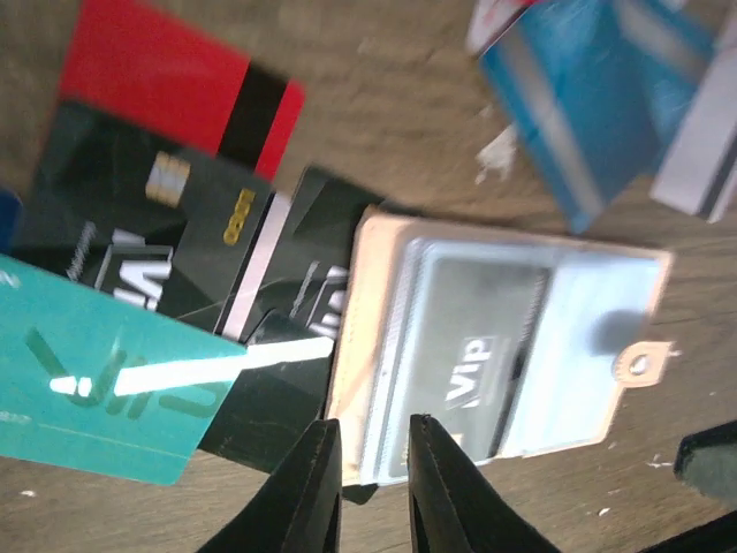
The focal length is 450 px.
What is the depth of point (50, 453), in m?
0.130
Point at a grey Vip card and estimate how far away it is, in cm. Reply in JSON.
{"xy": [469, 302], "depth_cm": 15.7}
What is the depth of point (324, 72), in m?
0.127
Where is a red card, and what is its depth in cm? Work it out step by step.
Pixel: (139, 66)
Edges: (161, 133), (200, 34)
Span in the image = √((200 − 161)² + (133 − 34)²) = 106 px
True span ≈ 2.7 cm
Distance from the camera = focal length × true span / span in the image = 450 × 2.7 / 106 = 11.5 cm
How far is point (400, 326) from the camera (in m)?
0.151
